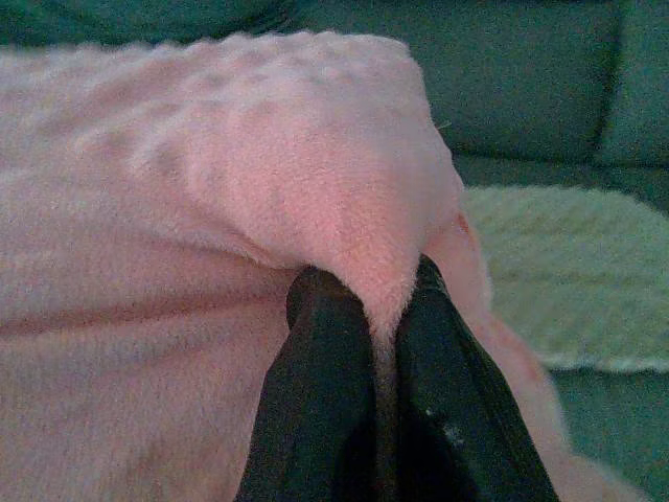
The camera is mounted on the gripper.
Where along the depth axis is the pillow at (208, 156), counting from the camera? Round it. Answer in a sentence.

I'd say 10 centimetres.

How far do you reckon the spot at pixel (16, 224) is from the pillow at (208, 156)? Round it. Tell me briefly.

Around 4 centimetres, point to point.

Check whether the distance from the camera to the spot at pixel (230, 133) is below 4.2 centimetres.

No

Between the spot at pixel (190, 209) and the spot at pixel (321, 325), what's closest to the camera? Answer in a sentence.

The spot at pixel (321, 325) is closer.

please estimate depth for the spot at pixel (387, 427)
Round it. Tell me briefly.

Depth: 7 centimetres.

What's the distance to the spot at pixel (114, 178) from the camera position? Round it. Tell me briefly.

10 centimetres.

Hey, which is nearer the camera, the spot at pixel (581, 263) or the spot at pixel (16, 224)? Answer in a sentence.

The nearer one is the spot at pixel (16, 224).

